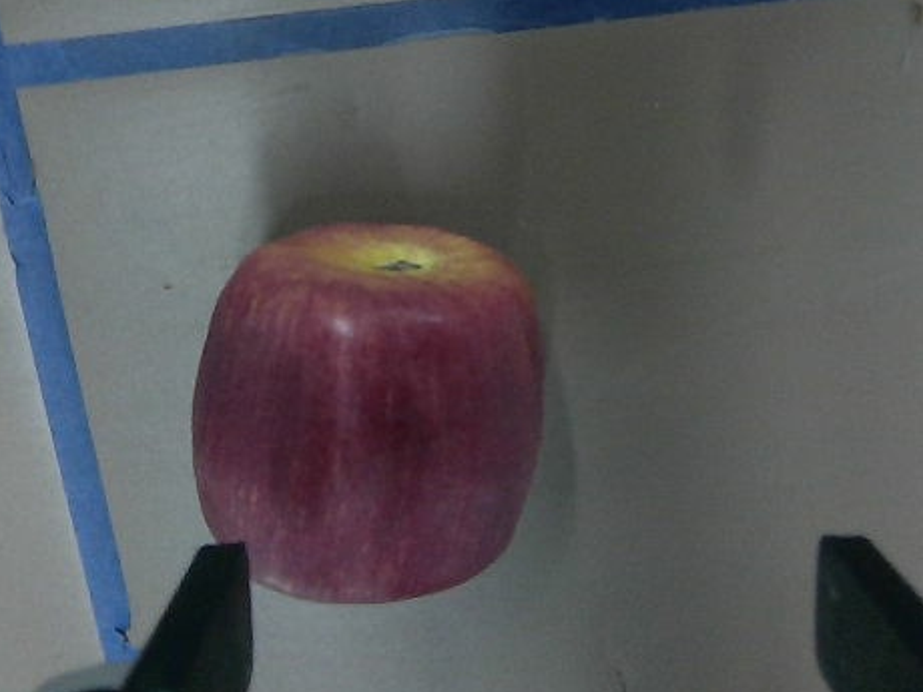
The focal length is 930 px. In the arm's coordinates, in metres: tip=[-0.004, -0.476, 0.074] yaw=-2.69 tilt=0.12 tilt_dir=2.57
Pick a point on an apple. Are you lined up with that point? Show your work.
Apple: at (366, 414)
Spot straight below the gripper: (511, 492)
Error right in the image ≈ -0.028 m
Error up in the image ≈ 0.021 m
Image right, in the arm's axes = (cos(yaw), sin(yaw)) = (cos(-2.69), sin(-2.69)) = (-0.900, -0.436)
Image up, in the arm's axes = (-sin(yaw), cos(yaw)) = (0.436, -0.900)
Move = error right * image right + error up * image up = -0.028 * (-0.900, -0.436) + 0.021 * (0.436, -0.900) = (0.034, -0.007) m
Goal = tip + move = (-0.004, -0.476) + (0.034, -0.007) = (0.030, -0.483) m
Distance to move = sqrt(0.034^2 + (-0.007)^2) = 0.035 m
Lined up (within 0.02 m)? 0.035 >= 0.02, so no
